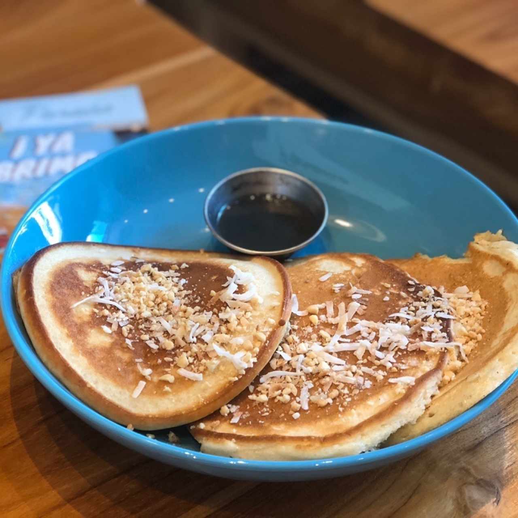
Query: To pick up the folded pancake at x=340, y=365, how wide is it across? Use cm. Round it. Digits only.
Result: 11
Query: To pick up the small metal sauce cup at x=260, y=188, how wide is it across? Use cm. Round it. Digits only.
Result: 6
Query: Okay, and how long is the dark syrup? Use cm. Round it. Digits only.
Result: 5
Query: Need the farther of the folded pancake at x=340, y=365 and the dark syrup from the camera.
Result: dark syrup
Query: What distance is there between the folded pancake at x=340, y=365 and the small metal sauce cup at x=260, y=188? Use cm. Round it. Digits only.
Result: 14
Query: Quick question, how long is the dark sauce in metal cup at x=265, y=211? Use cm. Round it. Digits only.
Result: 6
